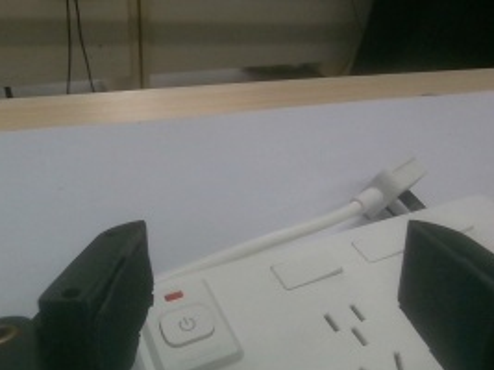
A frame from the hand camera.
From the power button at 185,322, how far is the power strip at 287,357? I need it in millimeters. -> around 38 millimeters
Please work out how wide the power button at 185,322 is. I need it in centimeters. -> around 1.8 centimeters
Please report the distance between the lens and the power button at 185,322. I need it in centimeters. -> around 14.3 centimeters
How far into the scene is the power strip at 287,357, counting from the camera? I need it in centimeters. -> around 14.0 centimeters
